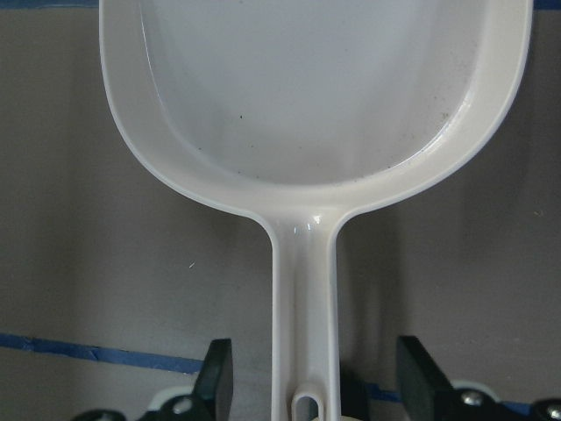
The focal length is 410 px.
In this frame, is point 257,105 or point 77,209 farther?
point 77,209

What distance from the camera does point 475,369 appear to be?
244mm

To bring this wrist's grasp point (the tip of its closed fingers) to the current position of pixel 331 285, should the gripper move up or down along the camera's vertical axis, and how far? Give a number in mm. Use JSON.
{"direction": "up", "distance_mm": 23}

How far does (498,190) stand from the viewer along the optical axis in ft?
0.780

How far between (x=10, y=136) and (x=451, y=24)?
0.298 m

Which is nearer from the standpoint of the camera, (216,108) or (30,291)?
(216,108)

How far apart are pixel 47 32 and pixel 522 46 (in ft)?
0.977

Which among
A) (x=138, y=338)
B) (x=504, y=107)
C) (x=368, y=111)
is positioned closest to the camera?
(x=504, y=107)

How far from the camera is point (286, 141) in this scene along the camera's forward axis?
254mm

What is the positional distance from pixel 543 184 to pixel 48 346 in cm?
33.9

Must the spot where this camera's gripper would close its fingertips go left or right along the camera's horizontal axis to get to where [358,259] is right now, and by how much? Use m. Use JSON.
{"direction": "right", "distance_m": 0.036}

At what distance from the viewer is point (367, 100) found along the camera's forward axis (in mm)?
245

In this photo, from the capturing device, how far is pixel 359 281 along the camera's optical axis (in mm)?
252

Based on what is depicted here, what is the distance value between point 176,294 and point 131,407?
8.7cm

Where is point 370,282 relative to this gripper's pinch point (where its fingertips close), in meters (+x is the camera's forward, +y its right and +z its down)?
(0.091, 0.042, -0.013)

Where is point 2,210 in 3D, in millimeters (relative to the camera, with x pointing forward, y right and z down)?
(288, -199, 0)

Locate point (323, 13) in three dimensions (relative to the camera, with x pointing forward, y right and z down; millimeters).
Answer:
(246, 25, -119)

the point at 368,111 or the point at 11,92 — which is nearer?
the point at 368,111

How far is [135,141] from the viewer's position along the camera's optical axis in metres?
0.228

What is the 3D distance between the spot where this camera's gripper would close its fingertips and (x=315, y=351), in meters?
0.027

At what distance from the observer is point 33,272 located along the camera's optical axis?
0.941ft

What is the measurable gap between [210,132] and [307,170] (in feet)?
0.217

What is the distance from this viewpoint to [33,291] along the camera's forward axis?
287 millimetres

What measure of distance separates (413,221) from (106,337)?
0.716 feet

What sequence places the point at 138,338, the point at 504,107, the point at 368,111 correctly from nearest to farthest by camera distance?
the point at 504,107 < the point at 368,111 < the point at 138,338

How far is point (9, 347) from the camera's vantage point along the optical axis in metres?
0.293

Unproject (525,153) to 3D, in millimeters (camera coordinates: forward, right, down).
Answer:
(234, 140, -33)
